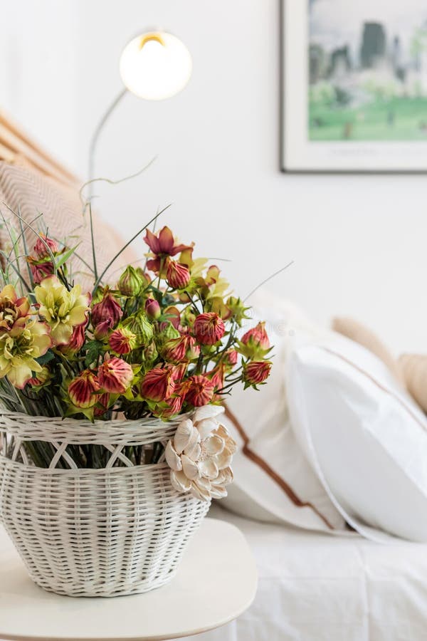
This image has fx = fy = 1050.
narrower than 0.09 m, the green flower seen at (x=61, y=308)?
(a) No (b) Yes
b
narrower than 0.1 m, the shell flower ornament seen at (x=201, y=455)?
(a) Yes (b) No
a
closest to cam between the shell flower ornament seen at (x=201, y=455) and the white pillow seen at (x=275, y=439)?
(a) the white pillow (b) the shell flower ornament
b
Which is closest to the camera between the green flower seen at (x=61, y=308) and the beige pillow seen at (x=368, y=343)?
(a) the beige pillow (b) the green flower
b
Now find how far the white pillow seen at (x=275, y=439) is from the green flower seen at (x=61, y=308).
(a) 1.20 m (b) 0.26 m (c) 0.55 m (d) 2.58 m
c
